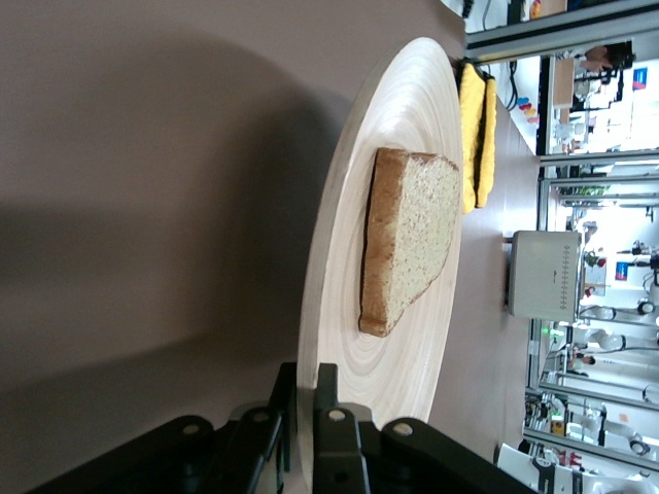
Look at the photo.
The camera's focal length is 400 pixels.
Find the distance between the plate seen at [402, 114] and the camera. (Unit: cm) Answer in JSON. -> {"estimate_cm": 23.5}
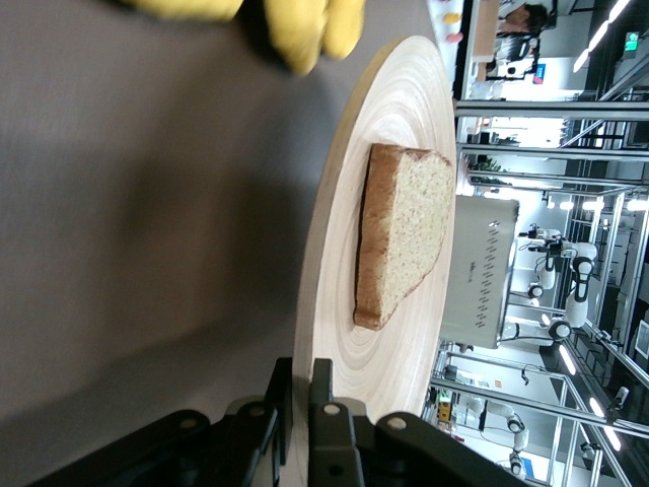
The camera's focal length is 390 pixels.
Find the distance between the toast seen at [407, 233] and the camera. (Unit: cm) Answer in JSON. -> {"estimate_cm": 22.4}
